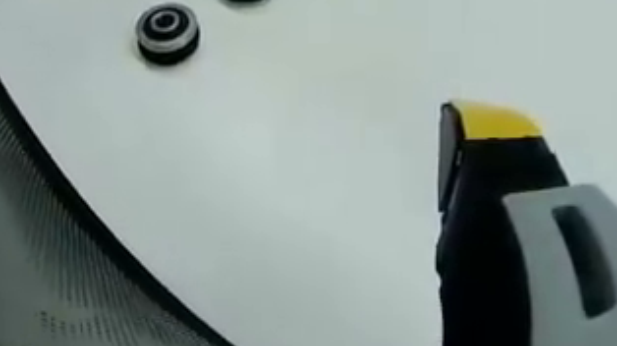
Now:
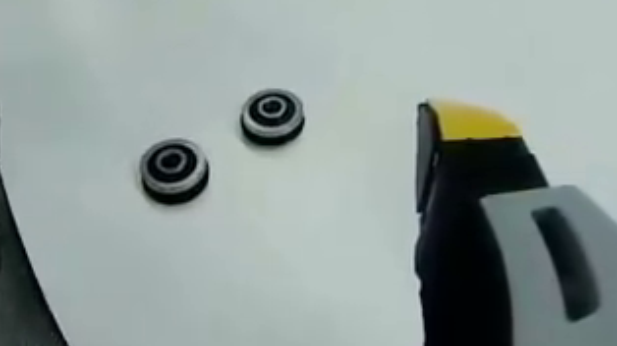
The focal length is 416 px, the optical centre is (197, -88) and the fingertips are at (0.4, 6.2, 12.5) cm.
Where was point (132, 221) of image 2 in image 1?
[133, 85]
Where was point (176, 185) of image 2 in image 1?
[172, 43]
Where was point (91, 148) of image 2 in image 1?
[82, 27]
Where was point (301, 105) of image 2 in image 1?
out of view
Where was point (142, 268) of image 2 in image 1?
[155, 127]
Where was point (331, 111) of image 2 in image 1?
out of view
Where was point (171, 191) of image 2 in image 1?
[168, 50]
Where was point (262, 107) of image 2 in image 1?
out of view
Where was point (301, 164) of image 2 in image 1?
[280, 18]
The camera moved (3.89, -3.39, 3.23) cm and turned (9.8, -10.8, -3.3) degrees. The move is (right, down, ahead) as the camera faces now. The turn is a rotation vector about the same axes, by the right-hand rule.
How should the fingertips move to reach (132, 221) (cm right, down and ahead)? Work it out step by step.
In image 1: (133, 85)
Lens distortion: too large to triangulate
Depth ≈ 20.0 cm
Right of the camera ≈ -3.9 cm
Down from the camera ≈ 18.8 cm
From the fingertips = (right, down, depth) - fingertips = (-3.9, 18.8, 20.0) - (0.4, 6.2, 12.5) = (-4.3, 12.6, 7.5) cm
Is that point where the fingertips would close? no
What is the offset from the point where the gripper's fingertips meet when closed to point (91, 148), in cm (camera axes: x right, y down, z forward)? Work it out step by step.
In image 1: (82, 27)
Lens distortion: too large to triangulate
Depth ≈ 26.2 cm
Right of the camera ≈ -7.7 cm
Down from the camera ≈ 17.3 cm
From the fingertips = (right, down, depth) - fingertips = (-7.7, 17.3, 26.2) - (0.4, 6.2, 12.5) = (-8.1, 11.1, 13.7) cm
Is that point where the fingertips would close? no
